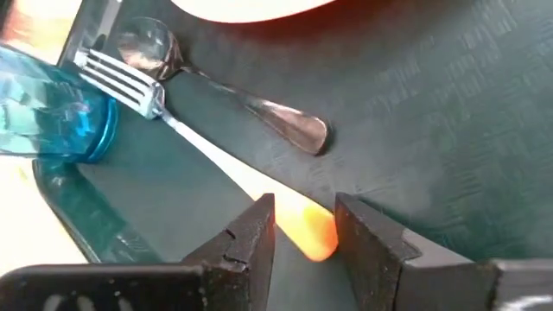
Input: What's the extra depth of the spot at pixel [232, 82] beyond the spot at pixel [441, 26]?
Output: Something like 2.1 inches.
Input: Using depth, how far is the orange-handled fork at [117, 79] from the dark spoon at [260, 107]?
Output: 4.5 inches
Input: What is the distance between the camera and the orange-handled fork at [117, 79]?
Output: Somewhere near 7.5 inches.
Input: depth from camera for the dark spoon at [260, 107]
Output: The dark spoon at [260, 107] sits about 5.8 inches away.
